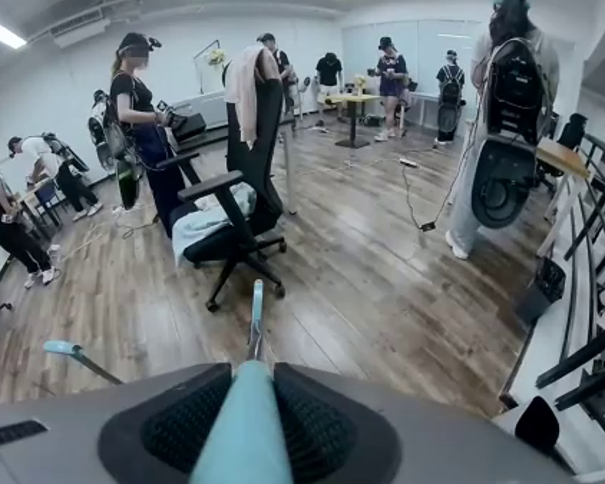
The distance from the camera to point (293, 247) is 1525 mm.
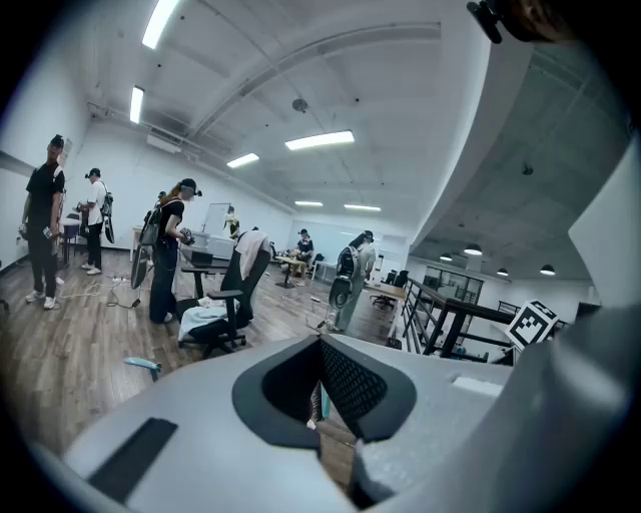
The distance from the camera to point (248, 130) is 2924 mm.
